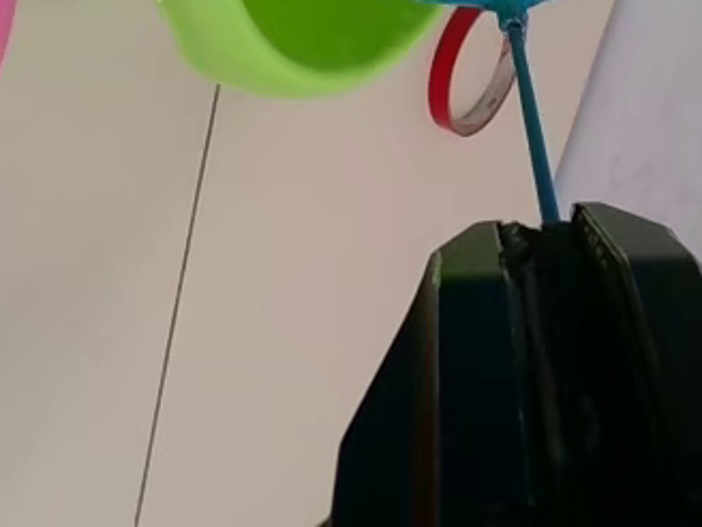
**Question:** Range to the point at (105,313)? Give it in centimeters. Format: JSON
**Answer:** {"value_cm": 29.5}

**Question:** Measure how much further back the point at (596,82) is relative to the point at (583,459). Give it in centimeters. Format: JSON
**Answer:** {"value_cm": 56.7}

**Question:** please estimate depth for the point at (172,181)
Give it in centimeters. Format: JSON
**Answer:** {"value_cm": 29.3}

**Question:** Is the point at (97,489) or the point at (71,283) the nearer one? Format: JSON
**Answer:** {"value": "point at (71,283)"}

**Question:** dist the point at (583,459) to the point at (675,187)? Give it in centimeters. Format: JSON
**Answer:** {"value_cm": 60.2}

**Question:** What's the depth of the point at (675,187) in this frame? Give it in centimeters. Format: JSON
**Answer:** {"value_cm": 61.6}

